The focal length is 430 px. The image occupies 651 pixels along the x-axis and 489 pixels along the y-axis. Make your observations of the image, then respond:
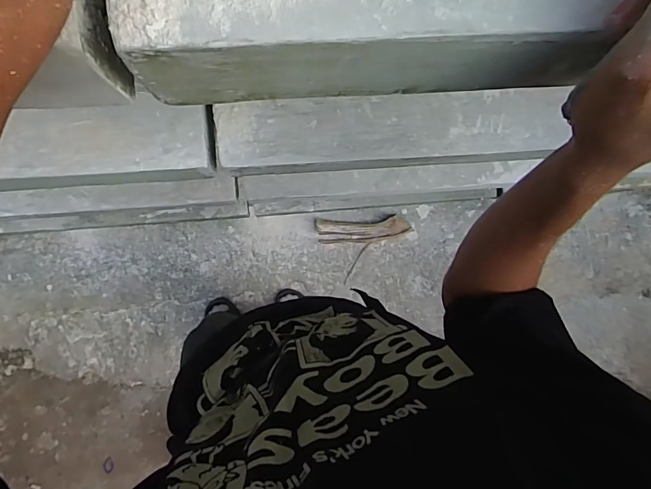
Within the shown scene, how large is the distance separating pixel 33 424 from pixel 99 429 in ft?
0.76

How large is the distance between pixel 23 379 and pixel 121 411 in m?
0.36

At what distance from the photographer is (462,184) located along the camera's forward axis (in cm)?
76.6

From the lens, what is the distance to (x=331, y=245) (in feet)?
5.06

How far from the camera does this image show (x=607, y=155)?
21.3 centimetres

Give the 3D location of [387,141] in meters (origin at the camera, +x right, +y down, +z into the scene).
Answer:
(0.069, -0.115, 0.476)

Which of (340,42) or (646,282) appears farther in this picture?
(646,282)

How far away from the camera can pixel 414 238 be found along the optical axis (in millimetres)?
1561

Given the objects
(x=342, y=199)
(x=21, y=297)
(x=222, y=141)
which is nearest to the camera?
(x=222, y=141)

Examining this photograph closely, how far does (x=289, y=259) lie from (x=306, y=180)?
2.685ft

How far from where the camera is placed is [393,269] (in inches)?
61.23

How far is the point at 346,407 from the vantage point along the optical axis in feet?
1.03

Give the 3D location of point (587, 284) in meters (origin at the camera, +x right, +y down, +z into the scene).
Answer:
(0.965, 0.147, 1.571)

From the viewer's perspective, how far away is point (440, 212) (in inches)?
60.65

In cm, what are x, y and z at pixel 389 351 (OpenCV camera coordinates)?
(5.5, 9.2, 36.8)

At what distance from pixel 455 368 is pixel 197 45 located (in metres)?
0.28

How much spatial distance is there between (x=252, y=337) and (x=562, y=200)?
0.42m

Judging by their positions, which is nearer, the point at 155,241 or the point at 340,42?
the point at 340,42

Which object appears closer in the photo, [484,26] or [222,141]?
[484,26]

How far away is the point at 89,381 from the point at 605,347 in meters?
1.85

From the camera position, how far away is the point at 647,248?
1.56m

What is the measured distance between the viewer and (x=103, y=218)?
98.1 cm

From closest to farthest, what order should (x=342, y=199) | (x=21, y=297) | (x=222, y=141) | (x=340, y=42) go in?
1. (x=340, y=42)
2. (x=222, y=141)
3. (x=342, y=199)
4. (x=21, y=297)
